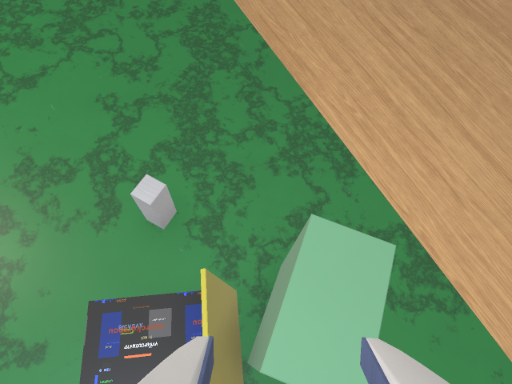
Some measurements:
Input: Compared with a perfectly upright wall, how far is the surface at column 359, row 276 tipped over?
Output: 90°.
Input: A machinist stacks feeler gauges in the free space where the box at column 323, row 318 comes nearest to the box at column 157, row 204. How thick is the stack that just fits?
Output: 151 millimetres.
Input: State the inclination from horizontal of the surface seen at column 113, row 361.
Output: 0°.
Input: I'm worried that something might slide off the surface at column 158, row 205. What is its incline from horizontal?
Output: 90°.
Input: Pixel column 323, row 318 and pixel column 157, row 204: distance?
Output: 222 millimetres.
